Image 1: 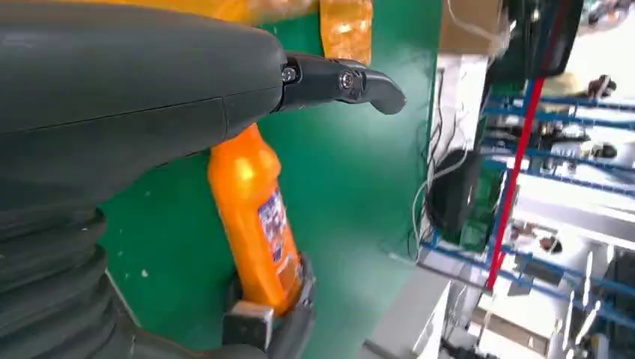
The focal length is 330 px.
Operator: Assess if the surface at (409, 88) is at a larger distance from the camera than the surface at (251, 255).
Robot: yes
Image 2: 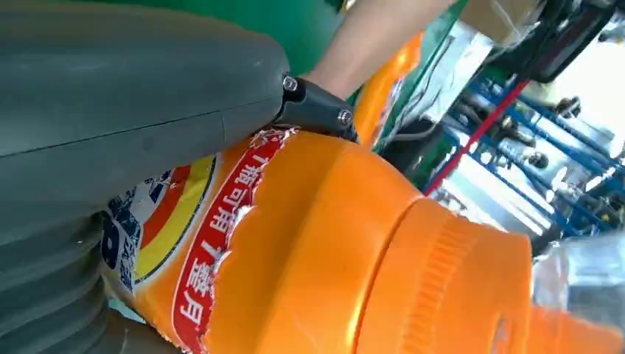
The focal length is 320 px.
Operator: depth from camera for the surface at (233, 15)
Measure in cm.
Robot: 31.0 cm
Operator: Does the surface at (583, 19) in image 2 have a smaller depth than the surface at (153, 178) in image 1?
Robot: no
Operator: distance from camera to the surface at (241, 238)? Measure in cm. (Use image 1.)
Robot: 36.9 cm
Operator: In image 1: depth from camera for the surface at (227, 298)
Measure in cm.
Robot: 43.2 cm
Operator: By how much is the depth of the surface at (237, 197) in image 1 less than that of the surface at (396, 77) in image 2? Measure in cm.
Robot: 18.1 cm
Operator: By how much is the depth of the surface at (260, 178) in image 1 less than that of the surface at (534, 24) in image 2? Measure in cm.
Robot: 29.5 cm
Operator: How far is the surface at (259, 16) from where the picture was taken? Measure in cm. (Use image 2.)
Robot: 33.3 cm
